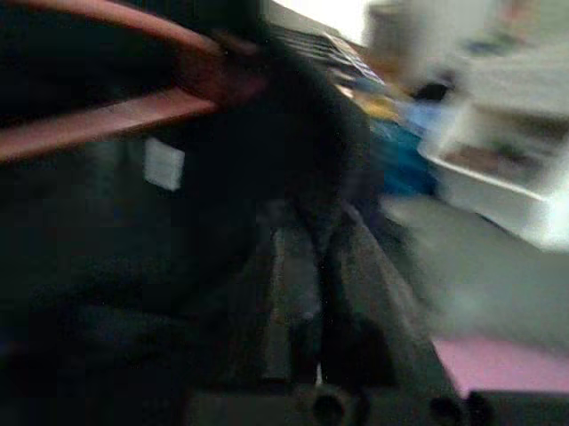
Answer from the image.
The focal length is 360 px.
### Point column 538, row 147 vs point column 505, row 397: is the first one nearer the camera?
No.

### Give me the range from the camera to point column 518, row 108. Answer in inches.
33.0

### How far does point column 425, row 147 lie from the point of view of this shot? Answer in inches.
39.2

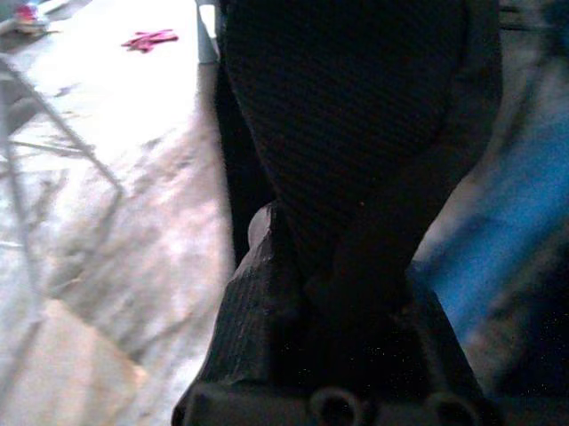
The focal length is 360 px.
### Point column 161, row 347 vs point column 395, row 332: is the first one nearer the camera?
No.

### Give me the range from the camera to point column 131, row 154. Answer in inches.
46.3

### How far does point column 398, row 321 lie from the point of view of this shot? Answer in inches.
2.4

